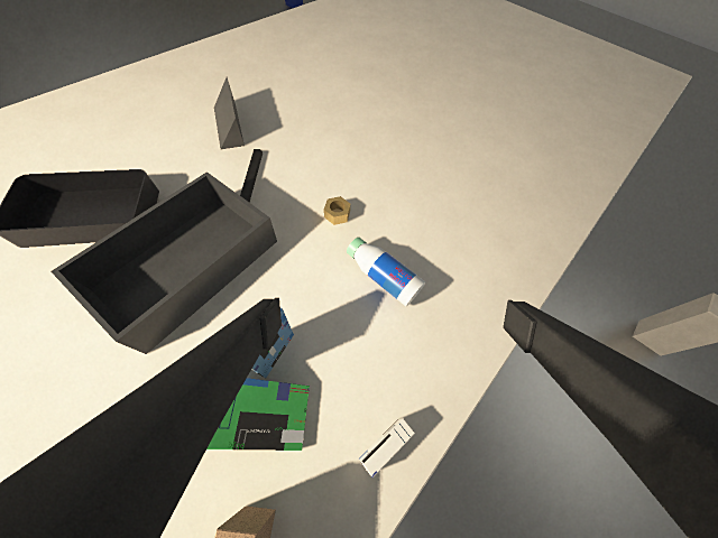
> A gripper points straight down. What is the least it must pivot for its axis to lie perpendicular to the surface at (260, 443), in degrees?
29
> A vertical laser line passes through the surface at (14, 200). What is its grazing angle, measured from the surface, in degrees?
0
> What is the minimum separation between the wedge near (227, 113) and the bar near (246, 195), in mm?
29
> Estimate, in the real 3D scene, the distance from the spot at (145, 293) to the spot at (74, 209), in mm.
207
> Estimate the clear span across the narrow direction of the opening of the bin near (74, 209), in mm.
101
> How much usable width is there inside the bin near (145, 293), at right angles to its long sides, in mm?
119
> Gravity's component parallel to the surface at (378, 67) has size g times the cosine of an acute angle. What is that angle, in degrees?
90
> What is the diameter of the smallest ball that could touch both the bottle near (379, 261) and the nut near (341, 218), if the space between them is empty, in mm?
51
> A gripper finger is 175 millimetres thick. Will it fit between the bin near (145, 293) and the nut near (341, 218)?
No.
